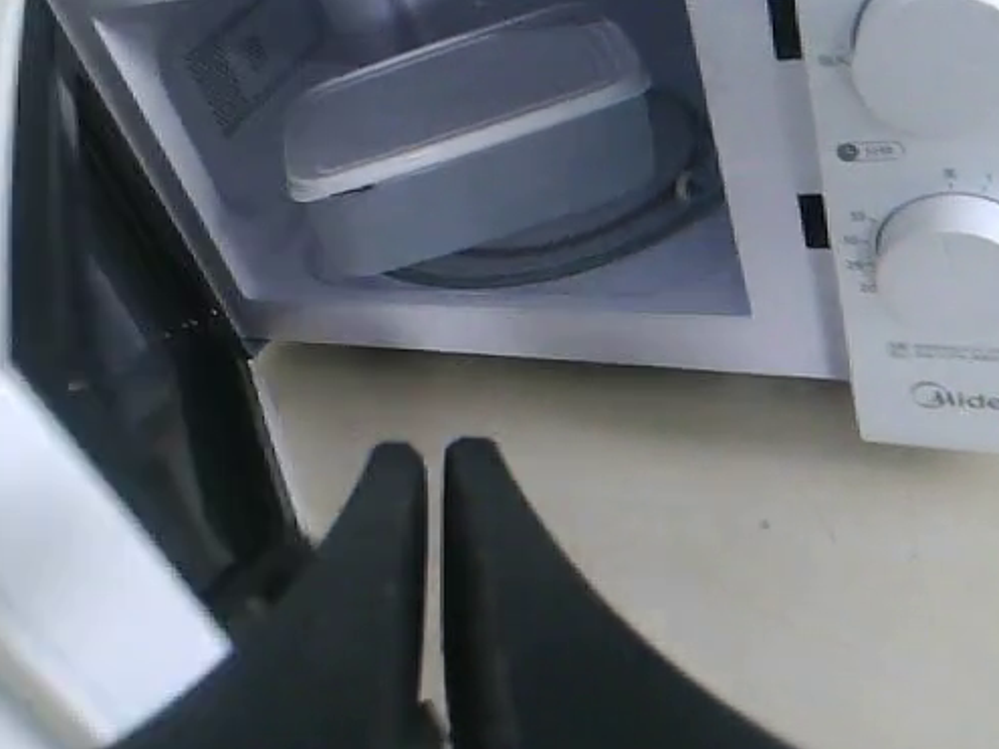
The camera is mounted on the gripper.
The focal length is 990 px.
Can I get the width of the container at 501,130? Report lengths in meters. approx. 0.174 meters
Depth of the container at 501,130 from the viewer? Report lengths in meters. approx. 0.456 meters
